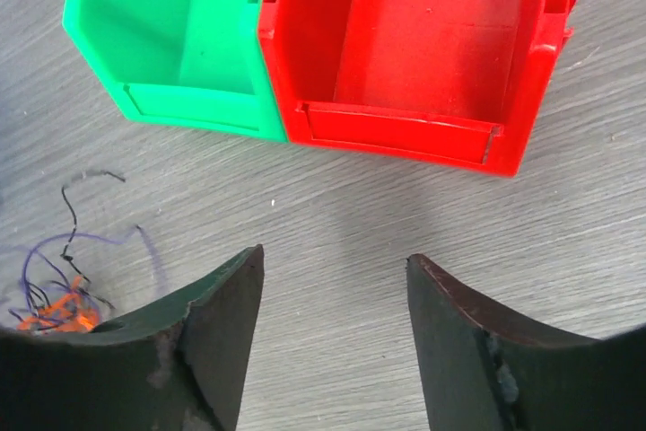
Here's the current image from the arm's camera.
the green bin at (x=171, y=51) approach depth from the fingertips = 6.8 in
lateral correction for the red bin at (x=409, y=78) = right
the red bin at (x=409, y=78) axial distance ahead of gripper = 4.8 in
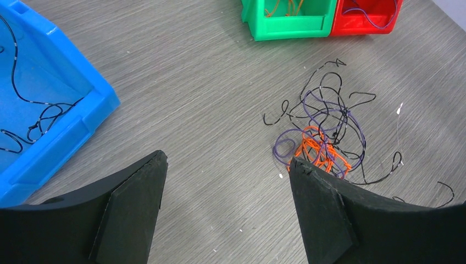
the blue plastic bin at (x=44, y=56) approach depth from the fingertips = 4.8 in
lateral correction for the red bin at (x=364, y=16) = right
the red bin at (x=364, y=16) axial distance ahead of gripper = 10.9 in
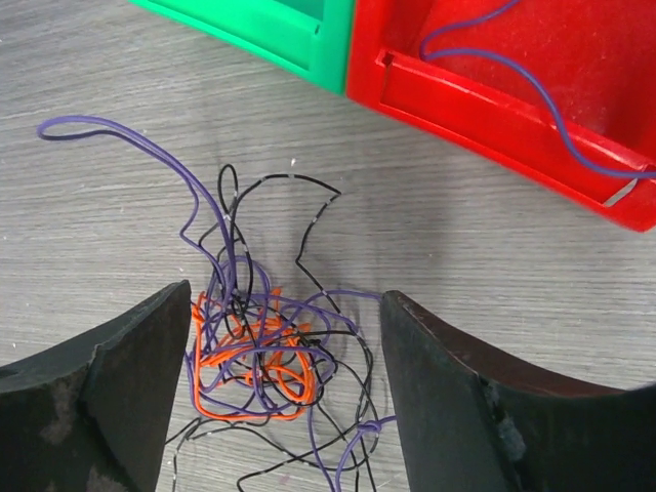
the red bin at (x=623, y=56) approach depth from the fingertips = 3.3 in
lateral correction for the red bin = right
